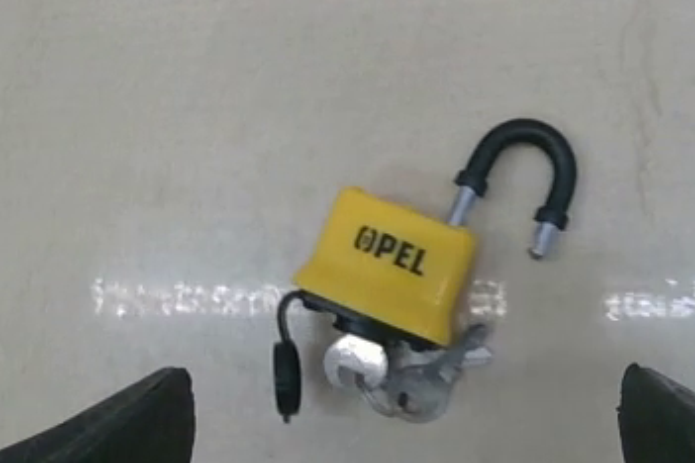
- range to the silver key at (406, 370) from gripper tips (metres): 0.09
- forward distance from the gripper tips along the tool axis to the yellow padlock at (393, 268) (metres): 0.07
